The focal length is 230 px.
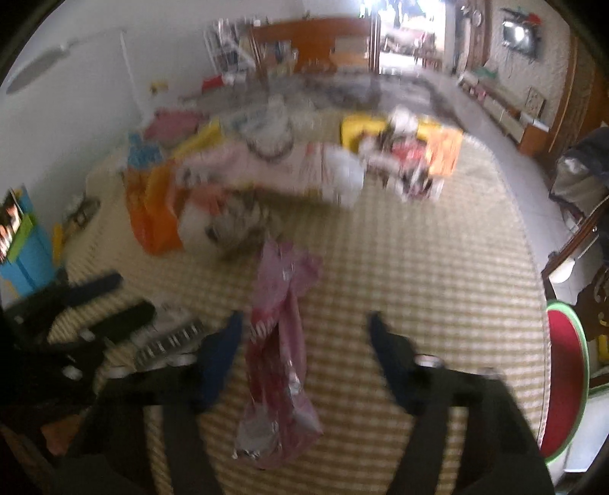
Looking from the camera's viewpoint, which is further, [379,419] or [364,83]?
[364,83]

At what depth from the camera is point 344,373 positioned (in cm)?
14.1

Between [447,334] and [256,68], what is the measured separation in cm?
83.6

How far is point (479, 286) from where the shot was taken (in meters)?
0.153

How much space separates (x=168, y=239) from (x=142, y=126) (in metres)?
0.463

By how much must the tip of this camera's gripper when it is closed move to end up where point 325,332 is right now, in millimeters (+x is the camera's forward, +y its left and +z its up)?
(28, -13, -17)

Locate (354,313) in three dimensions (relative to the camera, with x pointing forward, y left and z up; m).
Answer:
(0.162, -0.036, -0.041)

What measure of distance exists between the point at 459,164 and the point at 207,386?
326 millimetres

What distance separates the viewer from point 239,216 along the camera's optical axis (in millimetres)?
164

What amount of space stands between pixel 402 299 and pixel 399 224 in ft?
0.233

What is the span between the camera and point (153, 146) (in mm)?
177

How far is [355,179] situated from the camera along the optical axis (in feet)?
0.677

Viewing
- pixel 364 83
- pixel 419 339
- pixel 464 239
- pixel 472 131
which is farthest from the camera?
pixel 472 131

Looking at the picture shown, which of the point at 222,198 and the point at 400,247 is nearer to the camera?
the point at 222,198

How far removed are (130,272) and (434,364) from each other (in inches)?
11.34

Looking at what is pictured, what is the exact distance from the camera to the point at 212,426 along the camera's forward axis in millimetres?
127

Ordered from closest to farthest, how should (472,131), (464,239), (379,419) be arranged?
(379,419) < (464,239) < (472,131)

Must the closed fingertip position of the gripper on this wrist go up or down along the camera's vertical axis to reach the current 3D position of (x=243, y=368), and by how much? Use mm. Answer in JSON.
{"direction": "down", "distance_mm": 44}

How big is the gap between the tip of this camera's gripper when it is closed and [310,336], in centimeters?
3.4

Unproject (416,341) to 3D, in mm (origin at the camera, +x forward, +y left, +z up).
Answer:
(143, -78, -60)

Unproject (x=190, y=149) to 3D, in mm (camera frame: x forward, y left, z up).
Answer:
(241, 141, 131)

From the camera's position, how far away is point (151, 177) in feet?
0.589

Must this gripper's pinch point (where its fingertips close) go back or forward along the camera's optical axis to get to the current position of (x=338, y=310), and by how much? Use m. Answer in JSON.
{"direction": "forward", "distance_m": 0.036}

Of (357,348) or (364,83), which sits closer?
(357,348)

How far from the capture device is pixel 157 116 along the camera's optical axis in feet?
0.921

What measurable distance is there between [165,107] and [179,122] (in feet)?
0.788

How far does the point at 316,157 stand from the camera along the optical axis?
192mm
